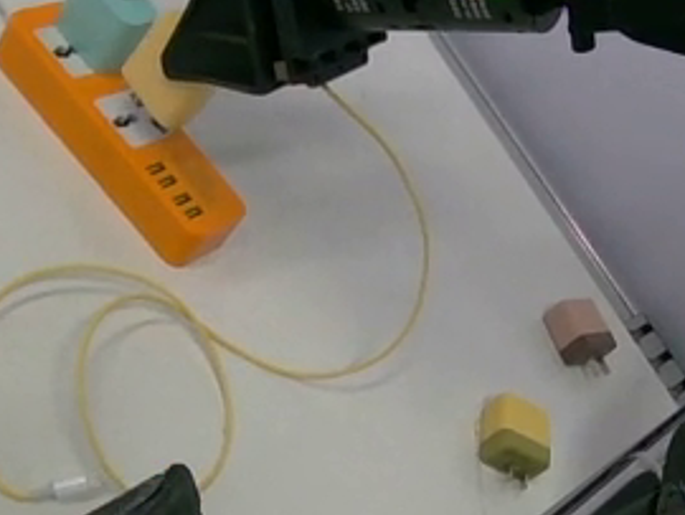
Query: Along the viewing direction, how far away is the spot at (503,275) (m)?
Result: It's roughly 0.749 metres from the lens.
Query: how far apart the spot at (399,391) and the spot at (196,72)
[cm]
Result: approx 22.9 centimetres
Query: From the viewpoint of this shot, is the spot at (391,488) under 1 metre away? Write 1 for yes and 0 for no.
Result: 1
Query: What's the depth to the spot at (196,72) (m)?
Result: It's roughly 0.515 metres from the lens.
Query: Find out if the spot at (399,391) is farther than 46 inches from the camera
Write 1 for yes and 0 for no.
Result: 0
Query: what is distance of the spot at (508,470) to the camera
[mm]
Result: Somewhere near 631 millimetres.
